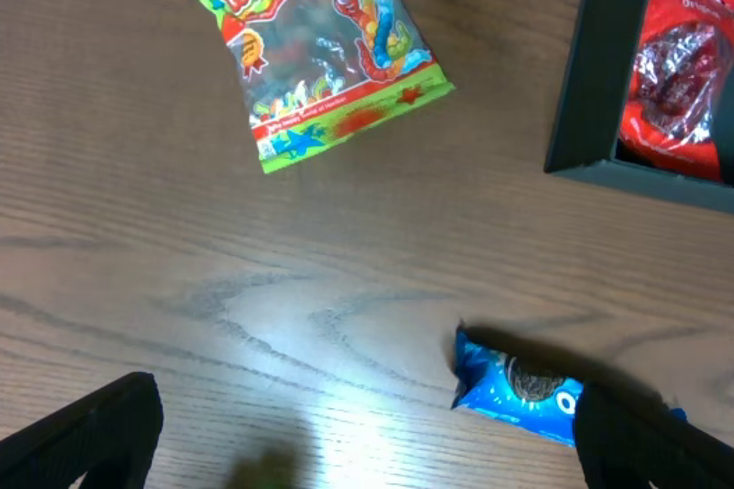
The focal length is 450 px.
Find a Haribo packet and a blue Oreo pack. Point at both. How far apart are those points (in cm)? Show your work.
Haribo packet: at (337, 64), depth ≈ 29.5 cm
Blue Oreo pack: at (520, 393), depth ≈ 29.9 cm
Offset in the image plane ≈ 24.8 cm
Depth offset = 29.9 − 29.5 = 0.4 cm
Total distance = √(offset in the image plane² + depth offset²) = √(24.8² + 0.4²) = 24.8 cm
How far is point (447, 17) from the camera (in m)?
0.326
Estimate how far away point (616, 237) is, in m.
0.338
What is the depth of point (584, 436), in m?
0.090
